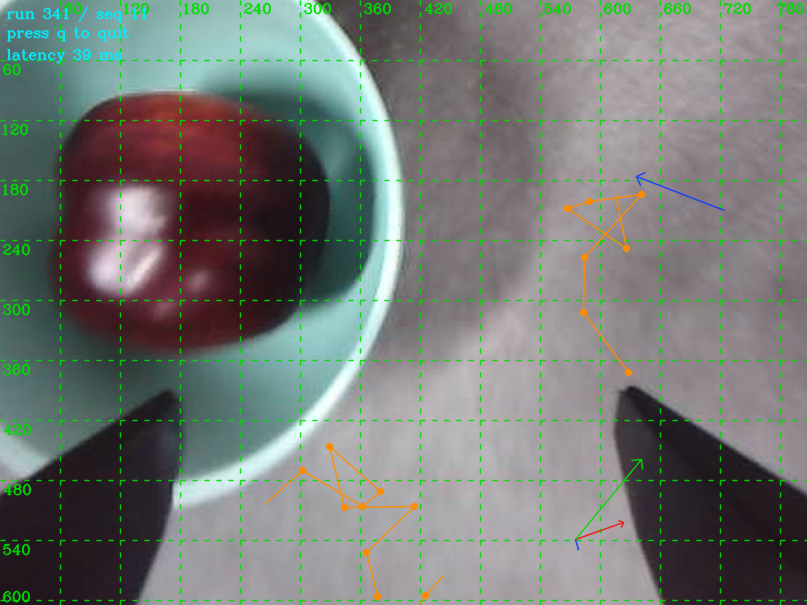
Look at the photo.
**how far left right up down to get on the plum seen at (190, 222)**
You'd go 4.5 cm to the left and 1.0 cm up.

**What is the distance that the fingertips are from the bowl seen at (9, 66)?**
I'd put it at 13.7 cm.

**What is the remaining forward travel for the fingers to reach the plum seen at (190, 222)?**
5.7 cm more.

